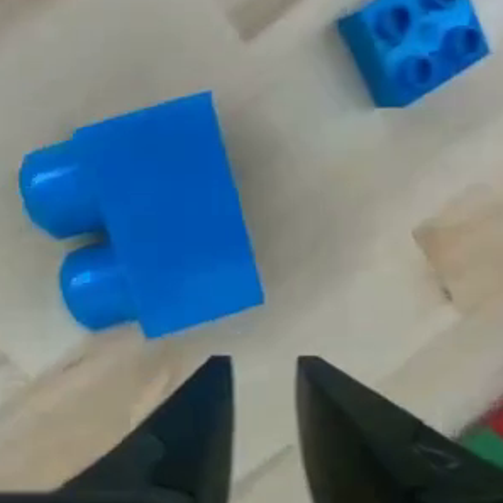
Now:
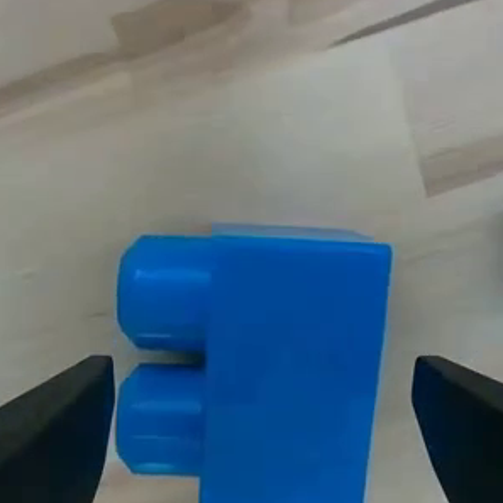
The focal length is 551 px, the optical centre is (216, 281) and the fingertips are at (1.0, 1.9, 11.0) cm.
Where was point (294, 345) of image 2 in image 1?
[165, 194]
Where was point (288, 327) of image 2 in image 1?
[156, 183]
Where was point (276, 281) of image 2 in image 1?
[133, 151]
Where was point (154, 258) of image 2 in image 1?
[41, 169]
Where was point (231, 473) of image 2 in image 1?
[156, 305]
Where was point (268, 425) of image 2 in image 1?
[169, 260]
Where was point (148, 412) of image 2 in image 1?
[86, 285]
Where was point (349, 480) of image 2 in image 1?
[243, 276]
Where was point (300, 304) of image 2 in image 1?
[157, 161]
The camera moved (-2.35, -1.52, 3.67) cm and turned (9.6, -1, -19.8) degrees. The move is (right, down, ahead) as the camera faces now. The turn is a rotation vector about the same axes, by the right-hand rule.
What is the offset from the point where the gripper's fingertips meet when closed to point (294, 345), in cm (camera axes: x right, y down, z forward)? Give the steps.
Same point in image 1: (165, 194)
Lens distortion: small
Corrected for the turn = (165, 194) rotated by (-9.6, 1, 19.8) degrees = (191, 275)
Disparity in x = 191 − 294 = -103 px
Pixels from centre = 191 − 216 = -25 px
Depth = (focal length × move right − pixels from centre × move ahead) ÷ disparity = (551 × (-2.35) − (-25) × 3.67) ÷ (-103) = (-1294.85 − (-91.75)) ÷ (-103) = -1203.1 ÷ (-103) = 11.7 cm
Right of the camera = (x − centre x) × depth ÷ focal length = (294 − 216) × 11.7 ÷ 551 = 1.7 cm
Down from the camera = (y − centre y) × depth ÷ focal length = (345 − 281) × 11.7 ÷ 551 = 1.4 cm
Offset = (right, down, depth) − fingertips = (1.7, 1.4, 11.7) − (1.0, 1.9, 11.0) = (0.7, -0.5, 0.7) cm
Would the fingertips close on that exact spot? maybe
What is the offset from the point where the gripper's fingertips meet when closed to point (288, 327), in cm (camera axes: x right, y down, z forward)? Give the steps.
Same point in image 1: (156, 183)
Lens distortion: small
Corrected for the turn = (156, 183) rotated by (-9.6, 1, 19.8) degrees = (187, 262)
Disparity in x = 187 − 288 = -101 px
Pixels from centre = 187 − 216 = -29 px
Depth = (focal length × move right − pixels from centre × move ahead) ÷ disparity = (551 × (-2.35) − (-29) × 3.67) ÷ (-101) = (-1294.85 − (-106.43)) ÷ (-101) = -1188.42 ÷ (-101) = 11.8 cm
Right of the camera = (x − centre x) × depth ÷ focal length = (288 − 216) × 11.8 ÷ 551 = 1.5 cm
Down from the camera = (y − centre y) × depth ÷ focal length = (327 − 281) × 11.8 ÷ 551 = 1.0 cm
Offset = (right, down, depth) − fingertips = (1.5, 1.0, 11.8) − (1.0, 1.9, 11.0) = (0.5, -0.9, 0.8) cm
Would the fingertips close on that exact spot? maybe
